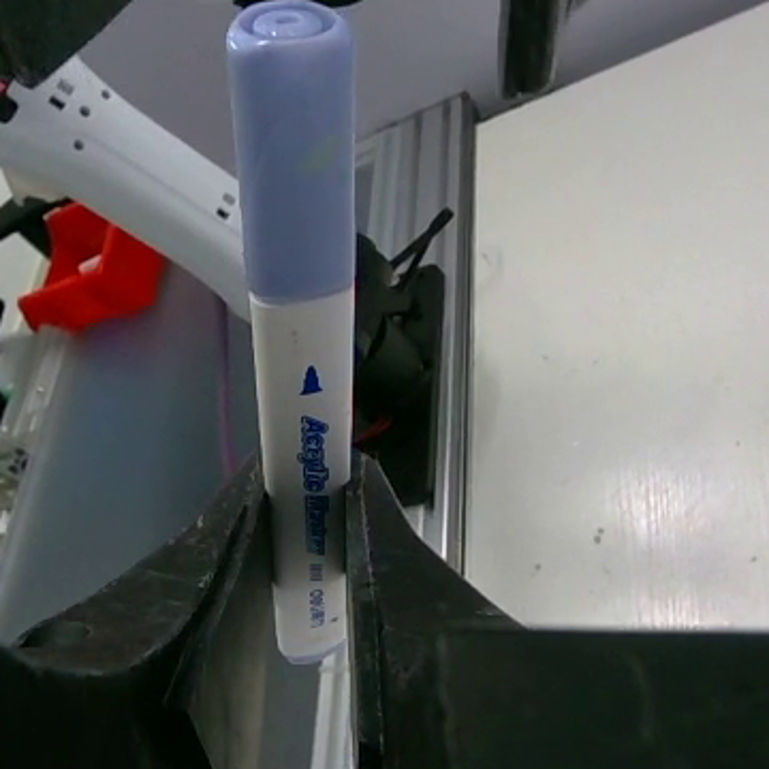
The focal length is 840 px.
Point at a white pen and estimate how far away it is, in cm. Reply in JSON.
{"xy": [289, 48], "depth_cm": 7.6}
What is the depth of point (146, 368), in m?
0.840
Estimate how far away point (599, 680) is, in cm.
3.3
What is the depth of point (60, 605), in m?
0.737
